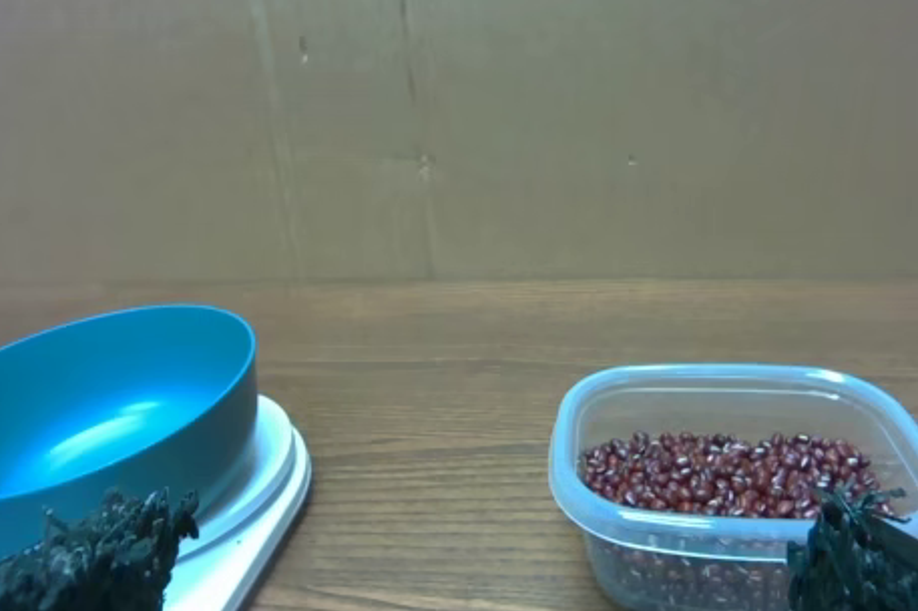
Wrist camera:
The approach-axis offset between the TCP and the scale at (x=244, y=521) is 17.7cm.
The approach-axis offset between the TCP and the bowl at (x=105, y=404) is 24.9cm.
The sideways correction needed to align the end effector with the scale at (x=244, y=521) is 12.7cm to the left.
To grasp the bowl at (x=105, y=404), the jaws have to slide left.
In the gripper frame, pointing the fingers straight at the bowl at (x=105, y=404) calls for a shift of 23.3cm to the left and 14.6cm down.
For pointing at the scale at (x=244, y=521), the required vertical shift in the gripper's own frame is down.
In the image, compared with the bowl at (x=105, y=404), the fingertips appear lower.
